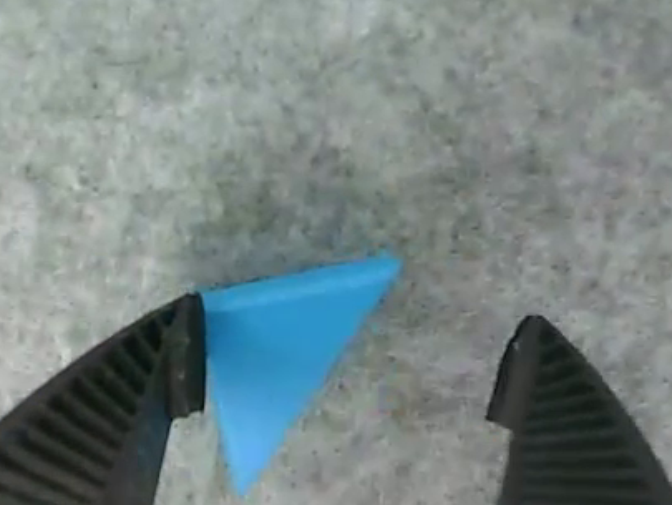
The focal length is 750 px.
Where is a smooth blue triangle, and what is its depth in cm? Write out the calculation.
Pixel: (279, 331)
Endpoints: (203, 299), (324, 380)
Size in the image = sqrt((324 - 203)^2 + (380 - 299)^2) = 146 px
Real size ≈ 2.4 cm
Depth = focal length * real size / size in the image = 750 * 2.4 / 146 = 12.3 cm
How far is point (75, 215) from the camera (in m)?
0.122
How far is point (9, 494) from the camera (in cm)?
8.3
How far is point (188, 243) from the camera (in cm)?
12.5
